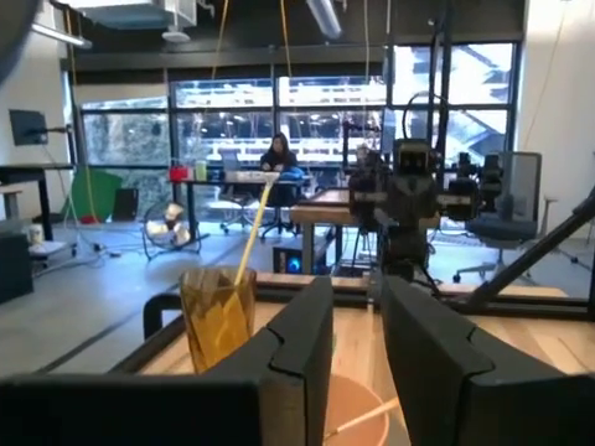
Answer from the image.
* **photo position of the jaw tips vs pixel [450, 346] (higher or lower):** higher
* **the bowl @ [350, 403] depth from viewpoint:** 39 cm
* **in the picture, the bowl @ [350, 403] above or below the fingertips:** below
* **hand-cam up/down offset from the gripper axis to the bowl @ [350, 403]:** 24 cm down
